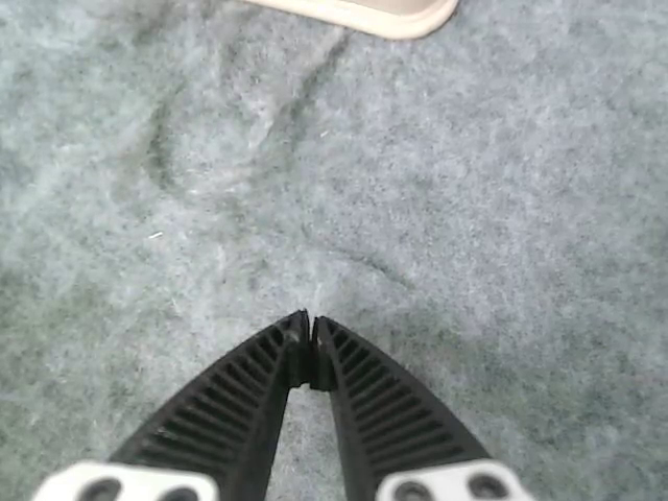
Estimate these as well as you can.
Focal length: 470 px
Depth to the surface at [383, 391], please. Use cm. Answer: I'd estimate 9.6 centimetres.
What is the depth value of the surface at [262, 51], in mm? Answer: It's 162 millimetres away.
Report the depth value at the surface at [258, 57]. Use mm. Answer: It's about 162 millimetres away.
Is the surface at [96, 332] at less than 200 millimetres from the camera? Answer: yes
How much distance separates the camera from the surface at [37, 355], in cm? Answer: Depth: 15.0 centimetres.
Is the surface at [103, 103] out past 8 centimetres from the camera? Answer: yes
